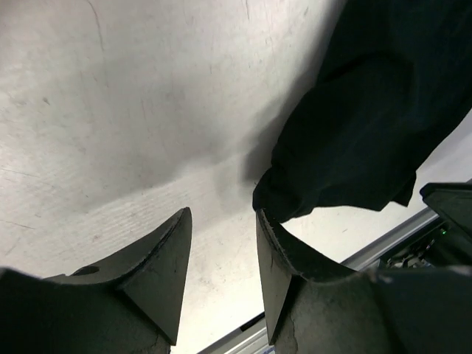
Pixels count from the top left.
> Could you work out how far sideways the hand needs to shift to line up with the underwear at x=369, y=110? Use centimeters. Round it.
8 centimeters right
> With 10 centimeters more along my pointing direction, would I still be short of the underwear at x=369, y=110? Yes or no?
No
